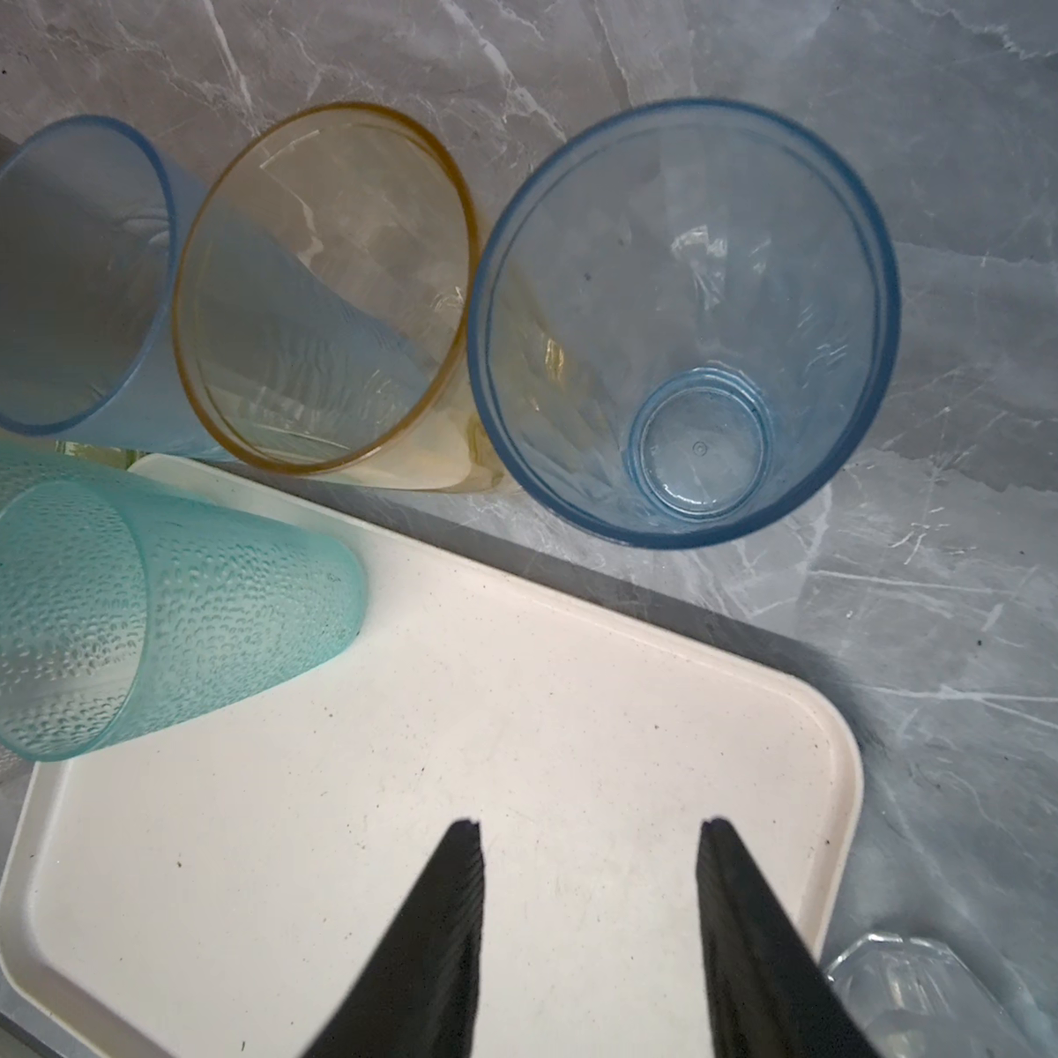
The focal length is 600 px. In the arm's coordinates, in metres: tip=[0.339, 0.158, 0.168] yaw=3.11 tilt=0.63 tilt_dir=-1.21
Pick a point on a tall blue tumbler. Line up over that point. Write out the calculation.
Tall blue tumbler: at (76, 229)
Going straight down, the gripper lands at: (695, 688)
Error right in the picture: about -0.174 m
Error up in the picture: about 0.141 m
Picture right, in the arm's axes = (cos(yaw), sin(yaw)) = (cos(3.11), sin(3.11)) = (-1.000, 0.032)
Picture up, in the arm's axes = (-sin(yaw), cos(yaw)) = (-0.032, -1.000)
Move = error right * picture right + error up * picture up = -0.174 * (-1.000, 0.032) + 0.141 * (-0.032, -1.000) = (0.169, -0.147) m
Target = tip + move = (0.339, 0.158) + (0.169, -0.147) = (0.508, 0.011) m
Length of the move = sqrt(0.169^2 + (-0.147)^2) = 0.224 m
Lined up to begin with (within 0.02 m)? 0.224 >= 0.02, so no
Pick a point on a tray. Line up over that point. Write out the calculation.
Tray: at (217, 857)
Going straight down, the gripper lands at: (695, 688)
Error right in the picture: about -0.234 m
Error up in the picture: about -0.086 m
Picture right, in the arm's axes = (cos(yaw), sin(yaw)) = (cos(3.11), sin(3.11)) = (-1.000, 0.032)
Picture up, in the arm's axes = (-sin(yaw), cos(yaw)) = (-0.032, -1.000)
Move = error right * picture right + error up * picture up = -0.234 * (-1.000, 0.032) + (-0.086) * (-0.032, -1.000) = (0.237, 0.079) m
Target = tip + move = (0.339, 0.158) + (0.237, 0.079) = (0.576, 0.237) m
Length of the move = sqrt(0.237^2 + 0.079^2) = 0.250 m
Lined up to begin with (within 0.02 m)? 0.250 >= 0.02, so no
